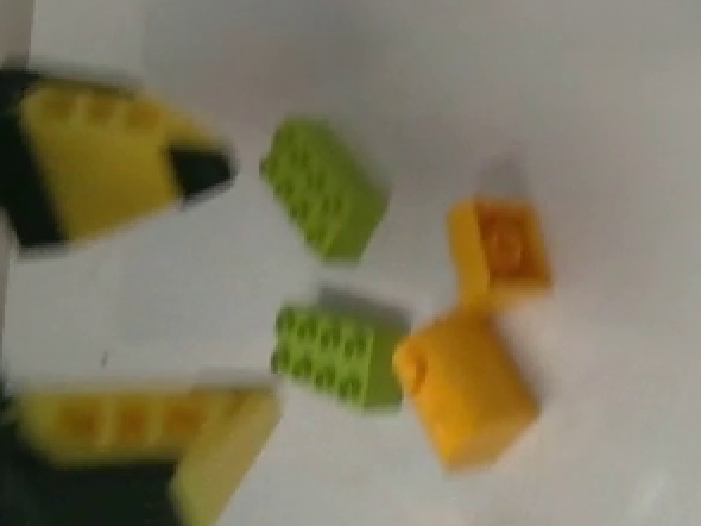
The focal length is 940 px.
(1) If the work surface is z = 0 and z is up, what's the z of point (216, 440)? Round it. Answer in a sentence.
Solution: Relative to the work surface, the height of point (216, 440) is 0.13 metres.
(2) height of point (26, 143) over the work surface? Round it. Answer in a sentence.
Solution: Point (26, 143) is 0.14 metres above the work surface.
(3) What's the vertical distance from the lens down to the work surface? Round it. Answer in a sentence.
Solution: The camera is 0.24 metres above the work surface.
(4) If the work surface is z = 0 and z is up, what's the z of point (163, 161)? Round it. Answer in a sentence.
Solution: Measured up from the work surface, point (163, 161) is at 0.11 metres.
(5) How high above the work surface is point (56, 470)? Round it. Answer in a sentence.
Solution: Relative to the work surface, the height of point (56, 470) is 0.16 metres.
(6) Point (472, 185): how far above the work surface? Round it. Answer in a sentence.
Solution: Point (472, 185) is 0.00 metres above the work surface.
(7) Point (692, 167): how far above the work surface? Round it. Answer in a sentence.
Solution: Measured up from the work surface, point (692, 167) is at 0.00 metres.
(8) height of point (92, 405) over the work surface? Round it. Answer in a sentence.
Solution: Measured up from the work surface, point (92, 405) is at 0.15 metres.
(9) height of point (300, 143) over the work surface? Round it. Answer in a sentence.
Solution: Measured up from the work surface, point (300, 143) is at 0.02 metres.
